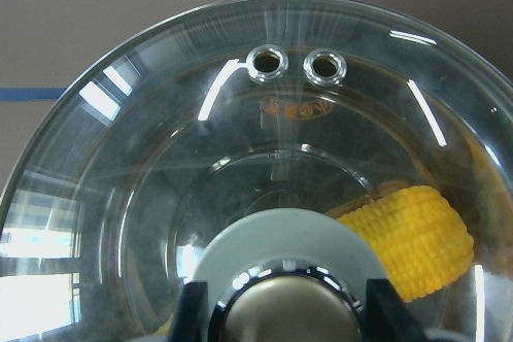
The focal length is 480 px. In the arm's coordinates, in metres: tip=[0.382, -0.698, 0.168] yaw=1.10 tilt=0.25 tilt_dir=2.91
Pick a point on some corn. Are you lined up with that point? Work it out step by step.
Corn: at (418, 237)
Spot straight below the gripper: (286, 305)
Gap right in the picture ~ 0.063 m
Gap up in the picture ~ 0.017 m
Picture right, in the arm's axes = (cos(yaw), sin(yaw)) = (cos(1.10), sin(1.10)) = (0.454, 0.891)
Picture up, in the arm's axes = (-sin(yaw), cos(yaw)) = (-0.891, 0.454)
Move = gap right * picture right + gap up * picture up = 0.063 * (0.454, 0.891) + 0.017 * (-0.891, 0.454) = (0.013, 0.064) m
Goal = tip + move = (0.382, -0.698) + (0.013, 0.064) = (0.395, -0.634) m
Distance to move = sqrt(0.013**2 + 0.064**2) = 0.065 m
Lined up (within 0.02 m)? 0.065 >= 0.02, so no
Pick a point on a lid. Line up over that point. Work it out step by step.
Lid: at (187, 142)
Spot straight below the gripper: (286, 305)
Gap right in the picture ~ -0.047 m
Gap up in the picture ~ 0.065 m
Picture right, in the arm's axes = (cos(yaw), sin(yaw)) = (cos(1.10), sin(1.10)) = (0.454, 0.891)
Picture up, in the arm's axes = (-sin(yaw), cos(yaw)) = (-0.891, 0.454)
Move = gap right * picture right + gap up * picture up = -0.047 * (0.454, 0.891) + 0.065 * (-0.891, 0.454) = (-0.079, -0.012) m
Goal = tip + move = (0.382, -0.698) + (-0.079, -0.012) = (0.303, -0.710) m
Distance to move = sqrt((-0.079)**2 + (-0.012)**2) = 0.080 m
Lined up before the move (within 0.02 m)? 0.080 >= 0.02, so no
